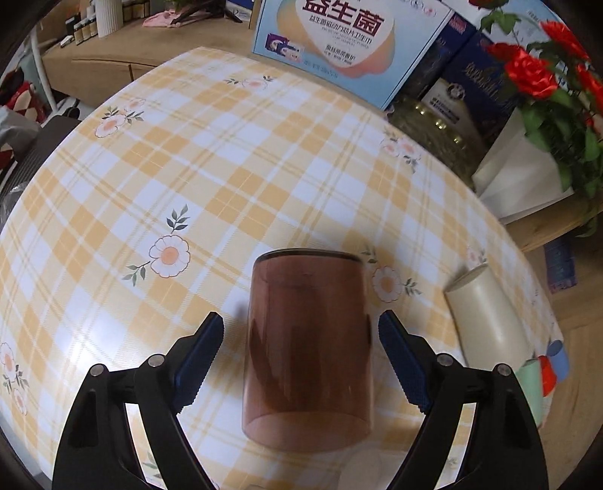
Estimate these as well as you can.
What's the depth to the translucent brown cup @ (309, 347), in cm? 8.3 centimetres
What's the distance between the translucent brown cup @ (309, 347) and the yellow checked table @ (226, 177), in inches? 5.7 inches
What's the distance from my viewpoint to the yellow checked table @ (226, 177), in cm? 17.2 centimetres
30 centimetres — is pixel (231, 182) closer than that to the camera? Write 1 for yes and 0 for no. 1
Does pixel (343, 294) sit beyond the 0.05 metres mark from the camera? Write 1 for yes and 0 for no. 1
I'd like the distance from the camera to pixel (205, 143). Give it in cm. 17.8 centimetres
